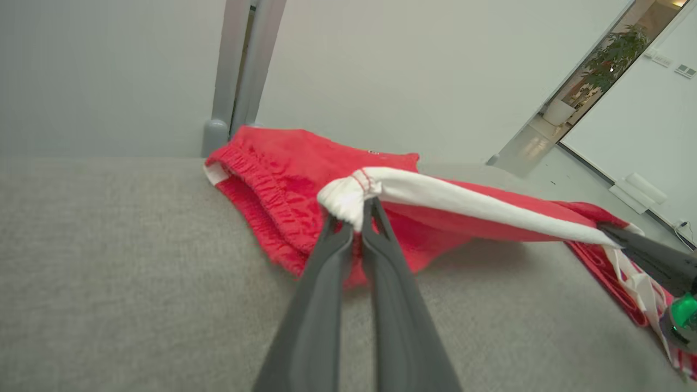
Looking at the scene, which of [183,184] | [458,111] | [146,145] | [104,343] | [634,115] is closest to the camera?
[104,343]

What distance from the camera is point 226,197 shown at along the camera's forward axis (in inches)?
7.39

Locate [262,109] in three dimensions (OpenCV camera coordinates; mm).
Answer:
(-162, -148, 497)

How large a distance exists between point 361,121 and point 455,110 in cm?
31.2

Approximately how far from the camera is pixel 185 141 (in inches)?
18.41

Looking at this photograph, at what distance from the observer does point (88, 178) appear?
15.6 centimetres

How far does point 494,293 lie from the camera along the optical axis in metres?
0.218

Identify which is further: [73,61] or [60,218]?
[73,61]

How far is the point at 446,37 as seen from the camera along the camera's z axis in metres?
0.566

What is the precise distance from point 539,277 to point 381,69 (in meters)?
0.462

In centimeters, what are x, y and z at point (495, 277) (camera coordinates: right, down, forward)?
(13.2, 8.2, 23.6)

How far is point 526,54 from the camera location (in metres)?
0.715

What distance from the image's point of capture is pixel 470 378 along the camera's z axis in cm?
15.3

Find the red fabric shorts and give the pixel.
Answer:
(282, 179)

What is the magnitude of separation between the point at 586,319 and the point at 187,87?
591mm

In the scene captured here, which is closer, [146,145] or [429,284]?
[429,284]

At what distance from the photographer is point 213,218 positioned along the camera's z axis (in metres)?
0.169

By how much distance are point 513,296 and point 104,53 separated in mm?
552
